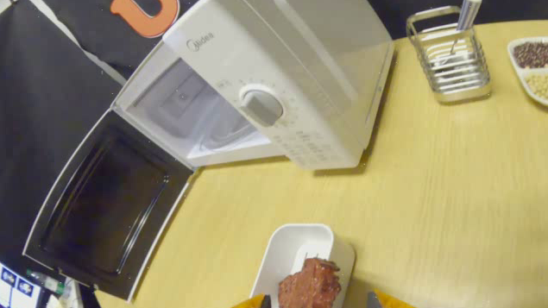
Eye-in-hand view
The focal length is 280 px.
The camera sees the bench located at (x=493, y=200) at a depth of 0.174 m.
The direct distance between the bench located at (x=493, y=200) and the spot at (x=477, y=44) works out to 0.196 m.
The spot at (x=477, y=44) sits 0.221 m from the camera.
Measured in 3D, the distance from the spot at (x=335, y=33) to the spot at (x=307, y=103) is 0.119 m.
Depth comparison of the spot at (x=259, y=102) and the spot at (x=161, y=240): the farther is the spot at (x=161, y=240).
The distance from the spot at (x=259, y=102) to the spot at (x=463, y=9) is 0.216 m.
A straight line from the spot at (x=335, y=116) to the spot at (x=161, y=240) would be 0.461 m long.
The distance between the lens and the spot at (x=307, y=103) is 0.236 m.
